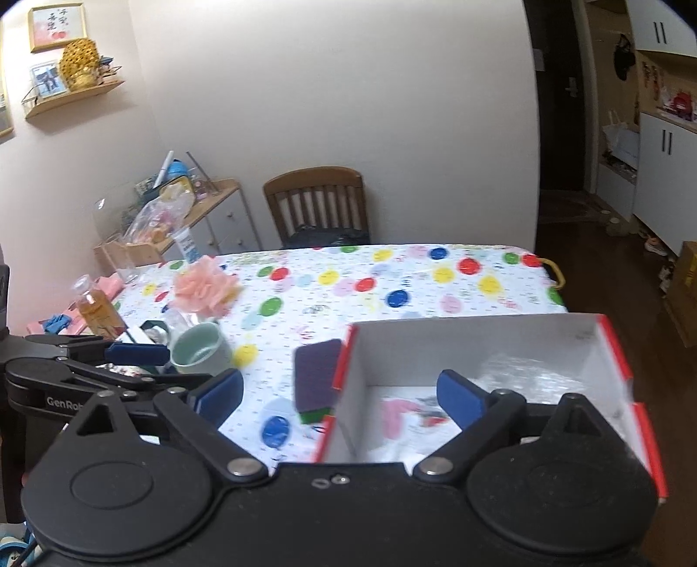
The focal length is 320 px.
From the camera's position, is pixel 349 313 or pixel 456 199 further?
pixel 456 199

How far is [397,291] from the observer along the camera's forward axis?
0.540 metres

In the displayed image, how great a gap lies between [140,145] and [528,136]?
1613mm

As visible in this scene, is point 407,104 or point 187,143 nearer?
point 407,104

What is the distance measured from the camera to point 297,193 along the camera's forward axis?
1327mm

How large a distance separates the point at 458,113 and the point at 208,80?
3.332ft

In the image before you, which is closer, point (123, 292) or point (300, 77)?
point (123, 292)

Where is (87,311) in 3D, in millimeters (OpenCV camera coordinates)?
(-452, 25, 446)

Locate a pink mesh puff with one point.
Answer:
(202, 289)

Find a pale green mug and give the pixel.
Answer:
(201, 349)

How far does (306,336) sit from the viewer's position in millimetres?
495

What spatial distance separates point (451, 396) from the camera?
116mm

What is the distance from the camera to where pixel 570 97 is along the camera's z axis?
185.3 centimetres

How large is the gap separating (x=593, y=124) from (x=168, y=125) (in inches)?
121.56

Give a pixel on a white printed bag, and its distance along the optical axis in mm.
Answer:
[414,418], 305 mm

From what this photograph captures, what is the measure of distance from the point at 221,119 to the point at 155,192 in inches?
16.56

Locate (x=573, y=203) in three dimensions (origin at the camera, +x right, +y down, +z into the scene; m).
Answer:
(1.957, -0.791, 2.151)

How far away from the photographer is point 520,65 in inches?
32.42

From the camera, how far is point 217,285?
577 mm

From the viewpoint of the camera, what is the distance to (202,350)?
462mm
